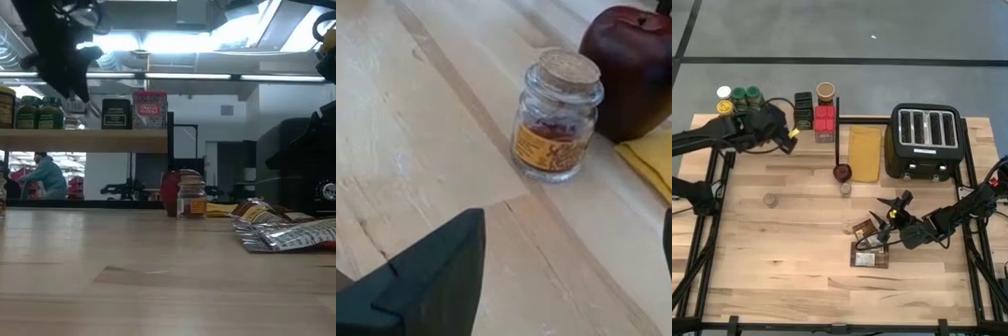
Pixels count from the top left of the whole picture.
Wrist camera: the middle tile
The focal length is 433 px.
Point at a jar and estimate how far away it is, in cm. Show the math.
Position in the image: (557, 118)
Endpoints: (541, 179), (572, 52)
Apparent span = sqrt((572 - 541)^2 + (179 - 52)^2) = 131 px
True span ≈ 6.6 cm
Distance = focal length * true span / apparent span = 433 * 6.6 / 131 = 21.8 cm
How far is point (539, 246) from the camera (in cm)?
19.5
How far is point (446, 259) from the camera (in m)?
0.076
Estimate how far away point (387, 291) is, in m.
0.065
